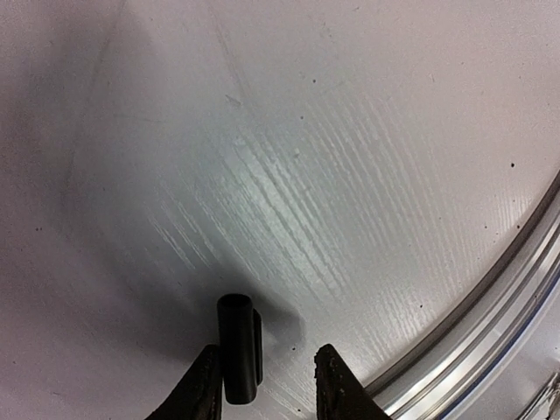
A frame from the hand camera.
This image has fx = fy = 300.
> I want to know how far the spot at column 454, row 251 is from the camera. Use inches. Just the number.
4.8
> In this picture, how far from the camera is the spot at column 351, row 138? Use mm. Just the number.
94
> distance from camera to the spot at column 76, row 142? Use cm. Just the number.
7.1
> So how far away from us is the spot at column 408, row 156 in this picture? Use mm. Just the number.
102
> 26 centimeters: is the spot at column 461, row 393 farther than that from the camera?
No
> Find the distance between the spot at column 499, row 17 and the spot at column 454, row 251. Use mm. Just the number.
128
